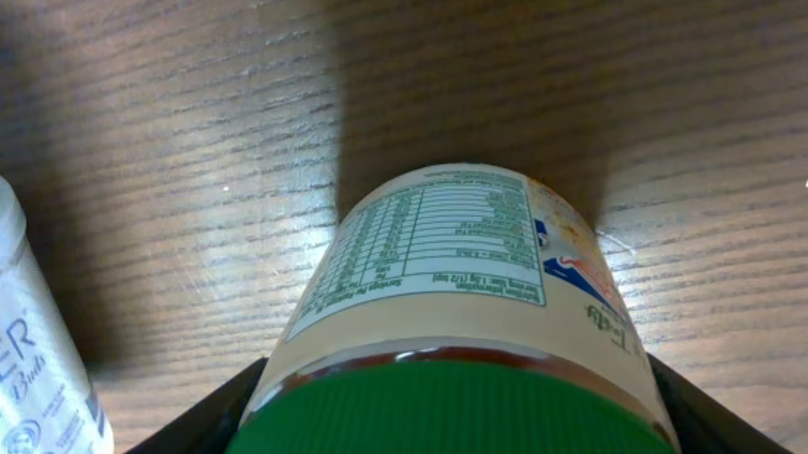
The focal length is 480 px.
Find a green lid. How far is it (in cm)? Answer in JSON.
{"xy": [403, 425], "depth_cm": 5.6}
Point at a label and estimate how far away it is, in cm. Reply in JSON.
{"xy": [439, 239], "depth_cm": 8.3}
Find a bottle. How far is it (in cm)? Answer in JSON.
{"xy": [46, 423], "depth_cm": 10.9}
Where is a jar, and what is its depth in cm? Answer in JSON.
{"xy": [458, 375], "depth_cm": 6.1}
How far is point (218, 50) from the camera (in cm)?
9.9
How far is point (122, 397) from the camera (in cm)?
15.6
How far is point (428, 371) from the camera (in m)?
0.061
